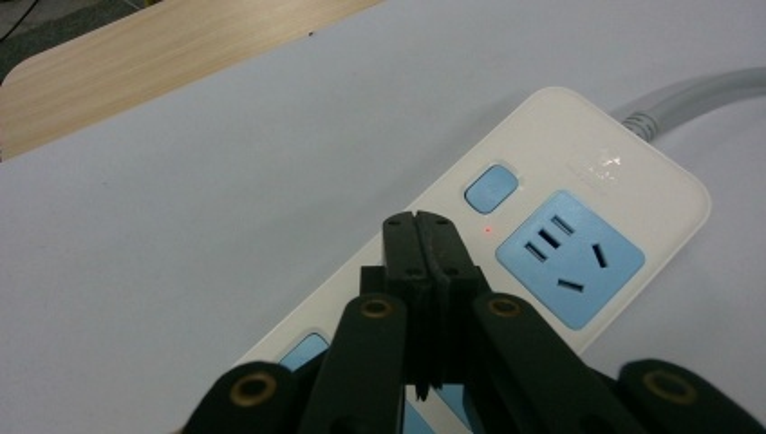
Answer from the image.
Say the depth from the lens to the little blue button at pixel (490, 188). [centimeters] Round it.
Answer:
about 13 centimeters
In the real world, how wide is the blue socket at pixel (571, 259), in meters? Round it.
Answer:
about 0.03 meters
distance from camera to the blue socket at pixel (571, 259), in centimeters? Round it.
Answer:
about 12 centimeters
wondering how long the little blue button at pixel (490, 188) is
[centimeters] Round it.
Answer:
about 2 centimeters
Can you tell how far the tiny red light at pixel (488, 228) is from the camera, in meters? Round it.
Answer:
about 0.13 meters
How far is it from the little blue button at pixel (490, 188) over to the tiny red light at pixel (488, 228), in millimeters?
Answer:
about 14 millimeters
